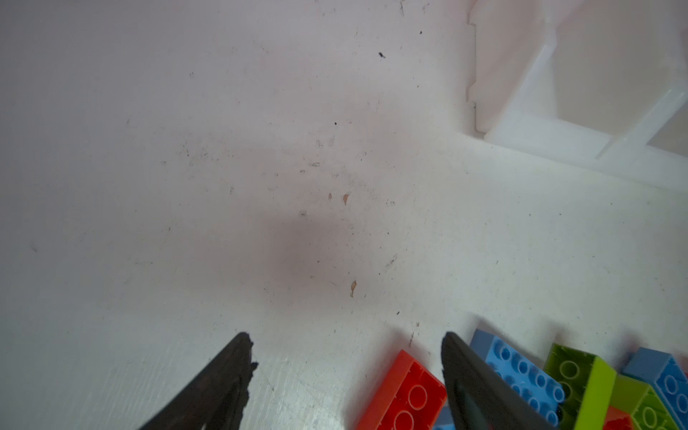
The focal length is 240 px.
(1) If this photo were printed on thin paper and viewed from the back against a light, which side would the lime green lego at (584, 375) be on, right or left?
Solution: left
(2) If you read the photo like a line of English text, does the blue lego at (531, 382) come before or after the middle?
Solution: after
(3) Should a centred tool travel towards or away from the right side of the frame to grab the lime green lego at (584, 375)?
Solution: towards
